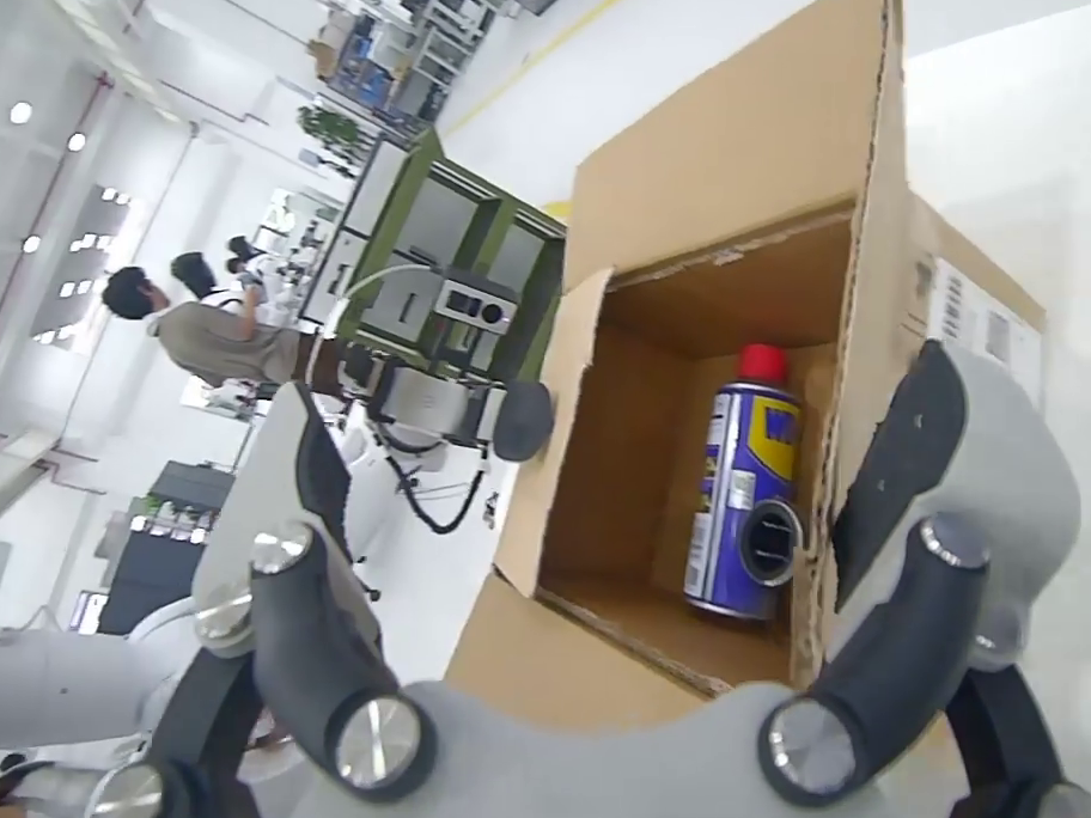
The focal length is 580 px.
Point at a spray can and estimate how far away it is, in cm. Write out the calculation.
Location: (743, 525)
Endpoints: (732, 616), (776, 348)
Span in the image = sqrt((776 - 732)**2 + (616 - 348)**2) = 272 px
Actual span ~ 19.4 cm
Distance = focal length * actual span / span in the image = 580 * 19.4 / 272 = 41.4 cm
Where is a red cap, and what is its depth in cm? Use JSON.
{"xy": [765, 362], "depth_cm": 43.6}
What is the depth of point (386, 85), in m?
5.665
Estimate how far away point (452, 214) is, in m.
2.013
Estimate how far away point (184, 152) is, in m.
5.806
